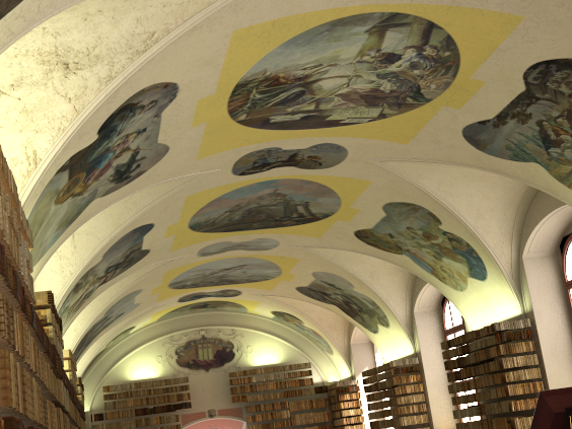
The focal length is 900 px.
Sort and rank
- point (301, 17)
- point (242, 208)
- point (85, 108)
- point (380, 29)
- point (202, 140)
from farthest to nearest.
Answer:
point (242, 208), point (202, 140), point (380, 29), point (301, 17), point (85, 108)

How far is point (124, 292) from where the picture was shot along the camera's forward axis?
26394 millimetres

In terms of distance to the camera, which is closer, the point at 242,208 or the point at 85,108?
the point at 85,108

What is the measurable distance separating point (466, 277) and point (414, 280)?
5380 mm

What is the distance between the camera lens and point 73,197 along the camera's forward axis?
548 inches

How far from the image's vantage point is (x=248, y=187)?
20.3 meters

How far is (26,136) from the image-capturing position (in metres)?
11.3

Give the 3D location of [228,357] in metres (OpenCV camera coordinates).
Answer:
(-2.38, 5.91, 37.11)

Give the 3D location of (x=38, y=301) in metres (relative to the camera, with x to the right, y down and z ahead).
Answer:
(-4.20, 1.48, 15.08)

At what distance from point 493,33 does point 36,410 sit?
842 centimetres

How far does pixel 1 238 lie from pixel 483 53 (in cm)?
870

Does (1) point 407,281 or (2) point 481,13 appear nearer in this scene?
(2) point 481,13

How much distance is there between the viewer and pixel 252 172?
19.3 meters

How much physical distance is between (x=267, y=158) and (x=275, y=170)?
3.24 ft

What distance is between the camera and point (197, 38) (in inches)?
458

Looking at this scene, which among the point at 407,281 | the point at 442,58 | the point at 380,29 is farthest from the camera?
the point at 407,281

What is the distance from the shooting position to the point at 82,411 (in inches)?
1169

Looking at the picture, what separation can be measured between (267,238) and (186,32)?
14692mm

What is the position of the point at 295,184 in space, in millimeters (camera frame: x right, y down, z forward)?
(216, -697, 20628)

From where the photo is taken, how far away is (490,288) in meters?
22.2

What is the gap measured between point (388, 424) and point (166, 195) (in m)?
14.1

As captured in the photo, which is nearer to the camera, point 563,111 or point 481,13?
point 481,13

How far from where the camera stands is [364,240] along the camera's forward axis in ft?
80.7
